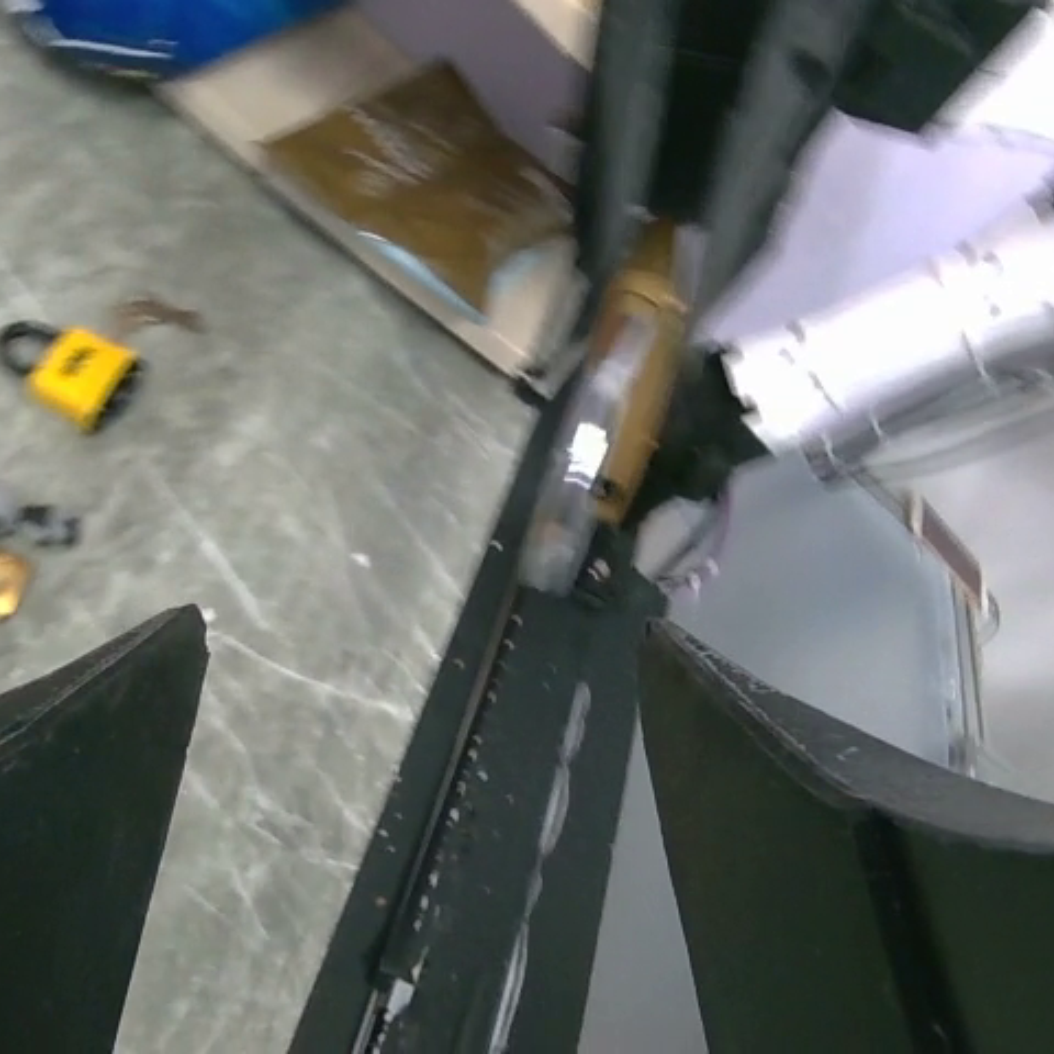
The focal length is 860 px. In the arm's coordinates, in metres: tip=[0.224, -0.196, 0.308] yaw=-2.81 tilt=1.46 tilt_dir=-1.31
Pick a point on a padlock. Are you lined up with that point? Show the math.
Padlock: at (84, 374)
Where the gripper would land, going straight down: (66, 880)
Gap right in the image ≈ -0.054 m, after correcting for the viewing angle (in raw pixels, the point is right of the landing spot)
Gap up in the image ≈ 0.234 m
Image right, in the arm's axes = (cos(yaw), sin(yaw)) = (cos(-2.81), sin(-2.81)) = (-0.946, -0.326)
Image up, in the arm's axes = (-sin(yaw), cos(yaw)) = (0.326, -0.946)
Move = gap right · image right + gap up · image up = -0.054 · (-0.946, -0.326) + 0.234 · (0.326, -0.946) = (0.127, -0.204) m
New position = tip + move = (0.224, -0.196) + (0.127, -0.204) = (0.351, -0.400) m
Distance to move = √(0.127² + (-0.204)²) = 0.240 m
Lined up (within 0.02 m)? 0.240 ≥ 0.02, so no
